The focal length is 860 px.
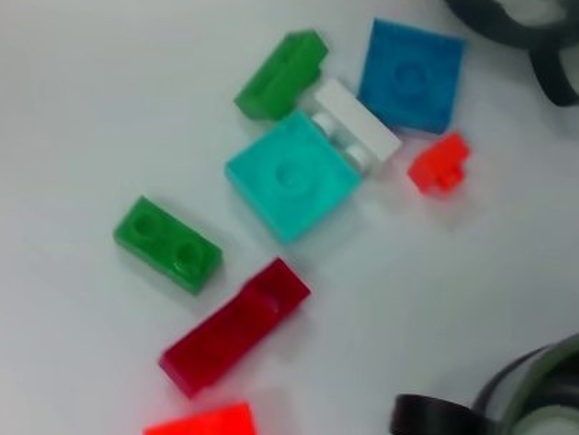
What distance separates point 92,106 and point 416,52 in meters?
0.11

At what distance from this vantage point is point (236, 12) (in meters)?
0.30

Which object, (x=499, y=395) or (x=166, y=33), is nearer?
(x=499, y=395)

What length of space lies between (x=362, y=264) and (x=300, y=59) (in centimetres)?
6.9

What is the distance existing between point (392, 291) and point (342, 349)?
26mm

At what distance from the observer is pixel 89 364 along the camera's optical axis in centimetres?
26.1

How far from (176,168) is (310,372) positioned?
0.08 meters

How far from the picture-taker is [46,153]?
28.1 cm

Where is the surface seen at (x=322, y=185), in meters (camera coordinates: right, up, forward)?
(0.010, 0.010, 0.277)

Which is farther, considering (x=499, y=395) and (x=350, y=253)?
(x=350, y=253)

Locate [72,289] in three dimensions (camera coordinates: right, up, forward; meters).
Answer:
(-0.067, -0.022, 0.268)

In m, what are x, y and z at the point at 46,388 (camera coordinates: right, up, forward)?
(-0.072, -0.051, 0.258)

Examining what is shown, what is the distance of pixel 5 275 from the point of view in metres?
0.27

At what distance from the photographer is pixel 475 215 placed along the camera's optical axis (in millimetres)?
289

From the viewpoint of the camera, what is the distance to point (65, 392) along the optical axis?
0.26 meters

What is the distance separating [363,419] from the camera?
26.5 cm

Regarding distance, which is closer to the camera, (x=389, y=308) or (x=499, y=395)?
(x=499, y=395)

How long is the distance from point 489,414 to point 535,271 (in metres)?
0.07

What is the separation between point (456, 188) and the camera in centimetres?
29.1

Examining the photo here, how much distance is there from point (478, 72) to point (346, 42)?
4.7 cm

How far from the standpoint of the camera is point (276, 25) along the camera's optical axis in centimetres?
30.3
